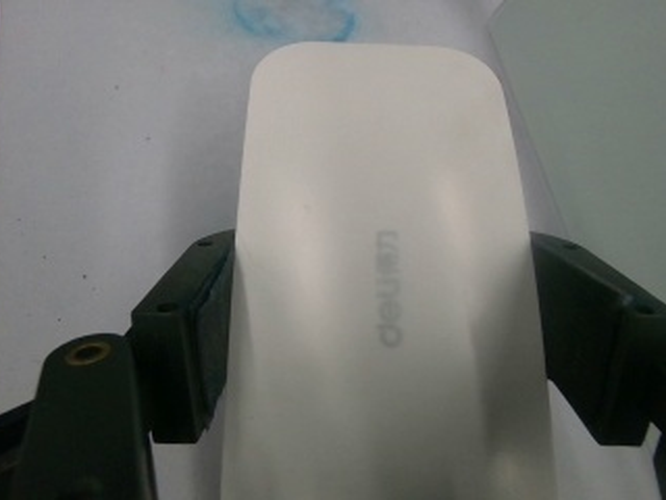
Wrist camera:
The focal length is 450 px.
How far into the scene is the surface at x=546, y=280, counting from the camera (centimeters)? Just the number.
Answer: 8.8
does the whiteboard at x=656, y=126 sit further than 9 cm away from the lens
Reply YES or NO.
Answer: YES.
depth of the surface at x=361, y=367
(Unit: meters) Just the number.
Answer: 0.084
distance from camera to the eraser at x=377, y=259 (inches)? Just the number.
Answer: 3.5
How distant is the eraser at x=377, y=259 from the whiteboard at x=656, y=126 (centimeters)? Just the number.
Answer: 10.9
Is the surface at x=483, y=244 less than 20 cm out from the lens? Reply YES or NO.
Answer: YES.
